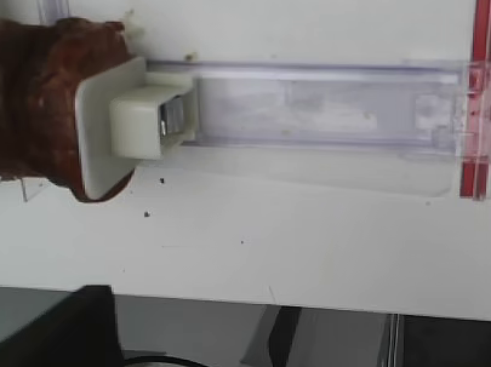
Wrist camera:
whats the distance gripper tips -> the stacked meat patties at pixel [16, 109]
Roughly is fine. 5 inches, roughly.
